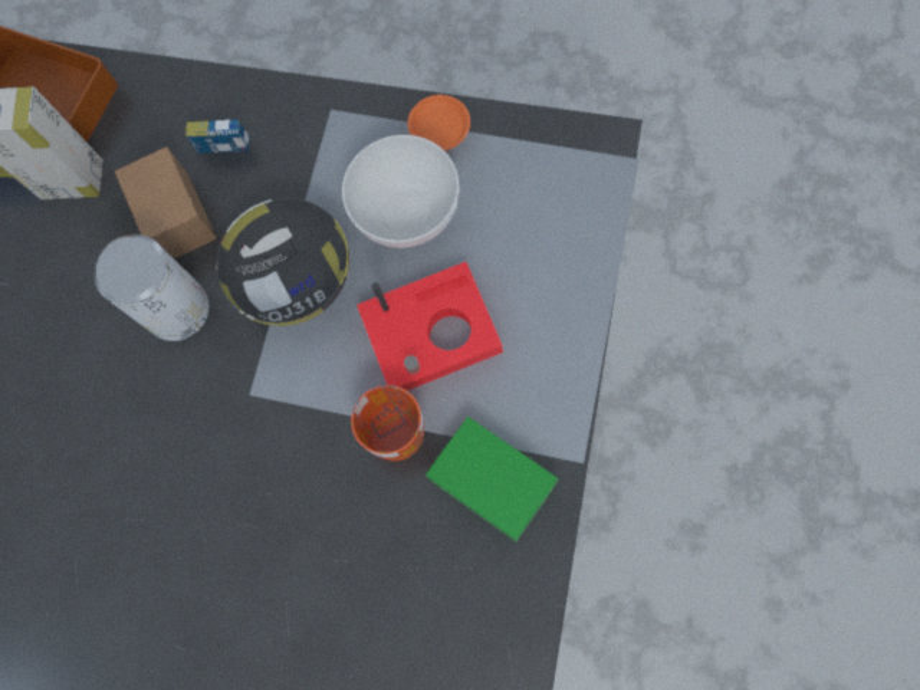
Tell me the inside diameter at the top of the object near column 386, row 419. About 5.9 centimetres
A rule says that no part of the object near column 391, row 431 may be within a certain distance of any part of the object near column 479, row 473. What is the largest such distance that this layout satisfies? About 2.2 centimetres
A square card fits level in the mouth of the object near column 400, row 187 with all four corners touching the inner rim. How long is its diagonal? About 11.0 centimetres
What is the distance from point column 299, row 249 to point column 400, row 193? About 11.8 centimetres
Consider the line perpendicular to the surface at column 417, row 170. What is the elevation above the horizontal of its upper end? About 46°
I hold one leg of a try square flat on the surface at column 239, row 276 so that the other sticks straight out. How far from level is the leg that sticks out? About 39°
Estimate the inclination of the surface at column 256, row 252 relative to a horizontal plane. About 42°
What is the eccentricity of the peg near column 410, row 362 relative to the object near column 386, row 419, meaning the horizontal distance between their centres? About 6.1 centimetres
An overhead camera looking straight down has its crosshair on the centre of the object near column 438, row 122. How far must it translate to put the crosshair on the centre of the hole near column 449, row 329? About 22.8 centimetres
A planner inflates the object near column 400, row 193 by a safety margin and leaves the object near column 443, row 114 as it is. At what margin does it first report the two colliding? About 1.9 centimetres
